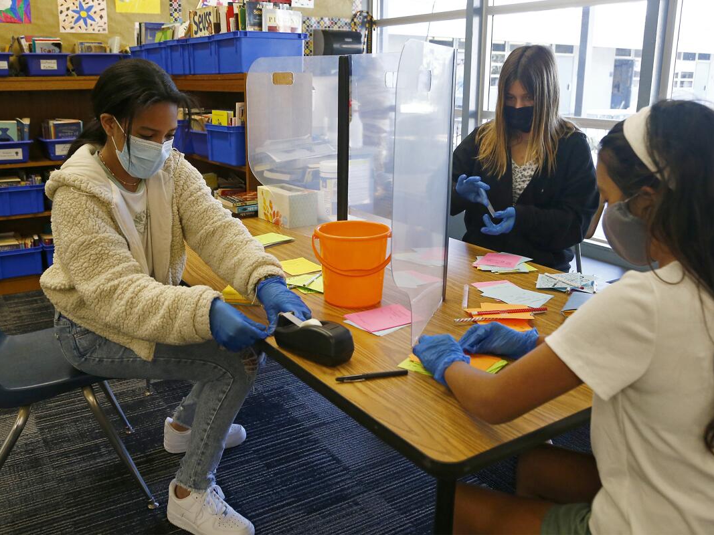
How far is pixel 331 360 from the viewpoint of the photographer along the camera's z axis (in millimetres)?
1239

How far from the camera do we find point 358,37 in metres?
4.94

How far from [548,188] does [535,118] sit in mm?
249

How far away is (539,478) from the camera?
1.33m

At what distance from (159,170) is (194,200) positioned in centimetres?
13

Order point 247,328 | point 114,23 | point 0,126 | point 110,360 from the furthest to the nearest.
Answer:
point 114,23
point 0,126
point 110,360
point 247,328

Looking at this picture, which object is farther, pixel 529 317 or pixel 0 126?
pixel 0 126

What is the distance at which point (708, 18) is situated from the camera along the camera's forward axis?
3.36m

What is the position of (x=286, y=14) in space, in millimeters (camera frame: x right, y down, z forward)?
(-343, -1237, 3148)

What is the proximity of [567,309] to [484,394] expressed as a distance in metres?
0.62

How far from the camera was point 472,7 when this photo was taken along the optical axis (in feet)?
14.6

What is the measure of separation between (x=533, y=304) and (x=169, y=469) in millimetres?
1263

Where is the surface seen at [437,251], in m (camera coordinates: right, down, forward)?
(0.19, -0.04, 1.52)

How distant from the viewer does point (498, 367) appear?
1247 millimetres

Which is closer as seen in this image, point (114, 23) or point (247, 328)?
point (247, 328)

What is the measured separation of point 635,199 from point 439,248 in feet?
1.85

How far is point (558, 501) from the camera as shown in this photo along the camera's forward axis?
1310 mm

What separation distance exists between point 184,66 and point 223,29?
592mm

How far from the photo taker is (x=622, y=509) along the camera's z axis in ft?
3.19

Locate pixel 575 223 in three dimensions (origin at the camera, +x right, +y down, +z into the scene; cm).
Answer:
(77, -15, 226)

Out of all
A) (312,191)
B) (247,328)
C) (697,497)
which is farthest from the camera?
(312,191)

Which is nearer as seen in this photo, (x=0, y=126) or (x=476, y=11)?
(x=0, y=126)

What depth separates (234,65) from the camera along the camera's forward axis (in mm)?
3136
